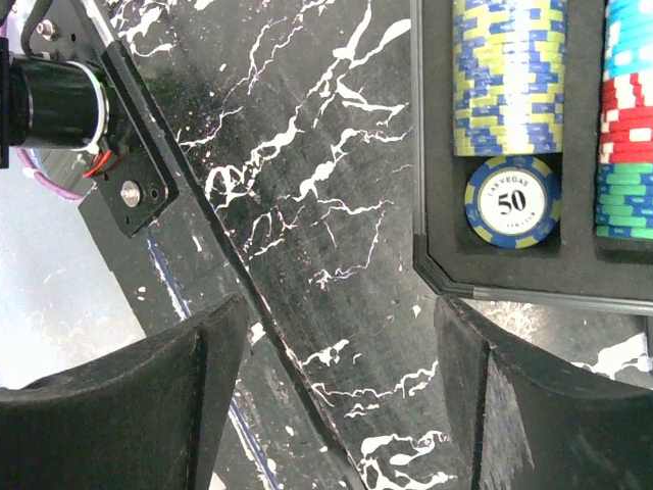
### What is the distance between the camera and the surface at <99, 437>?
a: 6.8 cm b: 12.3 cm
a

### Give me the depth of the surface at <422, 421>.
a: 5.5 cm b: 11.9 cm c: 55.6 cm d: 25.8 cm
d

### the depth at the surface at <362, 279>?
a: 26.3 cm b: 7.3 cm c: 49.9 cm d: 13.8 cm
a

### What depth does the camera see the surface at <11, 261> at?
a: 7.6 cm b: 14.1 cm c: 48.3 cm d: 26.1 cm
c

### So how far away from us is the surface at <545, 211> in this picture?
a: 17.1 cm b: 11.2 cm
a

